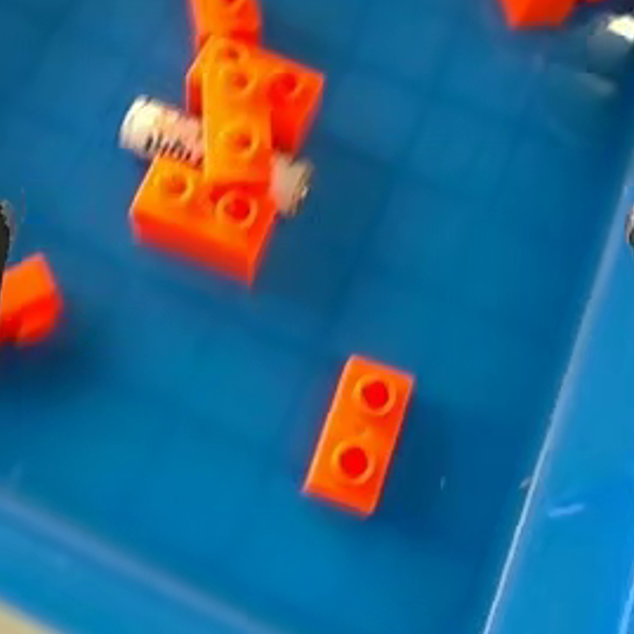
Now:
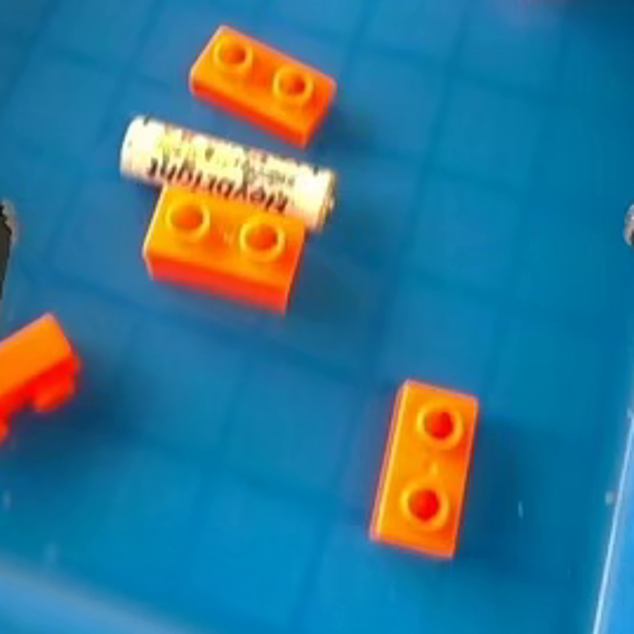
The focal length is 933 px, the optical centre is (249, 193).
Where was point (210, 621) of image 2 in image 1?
[150, 545]
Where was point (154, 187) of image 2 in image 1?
[147, 159]
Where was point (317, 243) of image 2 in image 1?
[286, 225]
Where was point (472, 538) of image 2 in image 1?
[393, 498]
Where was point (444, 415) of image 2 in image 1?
[380, 388]
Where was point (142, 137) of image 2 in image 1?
[142, 116]
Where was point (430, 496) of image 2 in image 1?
[359, 456]
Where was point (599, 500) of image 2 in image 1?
[514, 477]
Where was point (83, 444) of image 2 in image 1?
[56, 377]
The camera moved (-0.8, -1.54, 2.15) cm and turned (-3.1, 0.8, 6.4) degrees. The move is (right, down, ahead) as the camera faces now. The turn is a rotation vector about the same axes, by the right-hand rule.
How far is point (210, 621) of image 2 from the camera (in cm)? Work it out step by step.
In image 1: (150, 545)
Lens distortion: small
With the camera's turn undone = (150, 545) rotated by (3.1, -0.8, -6.4) degrees = (175, 498)
Disparity in y = 498 - 621 = -123 px
Pixels from centre = 498 - 193 = 305 px
Depth = (focal length * move down - pixels from centre * move ahead) / disparity = (933 * (-1.54) - 305 * 2.15) / (-123) = (-1436.82 - 655.75) / (-123) = -2092.57 / (-123) = 17.0 cm
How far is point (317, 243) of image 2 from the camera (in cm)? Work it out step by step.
In image 1: (286, 225)
Lens distortion: small
With the camera's turn undone = (286, 225) rotated by (3.1, -0.8, -6.4) degrees = (273, 171)
Disparity in y = 171 - 243 = -72 px
Pixels from centre = 171 - 193 = -22 px
Depth = (focal length * move down - pixels from centre * move ahead) / disparity = (933 * (-1.54) - (-22) * 2.15) / (-72) = (-1436.82 - (-47.3)) / (-72) = -1389.52 / (-72) = 19.3 cm
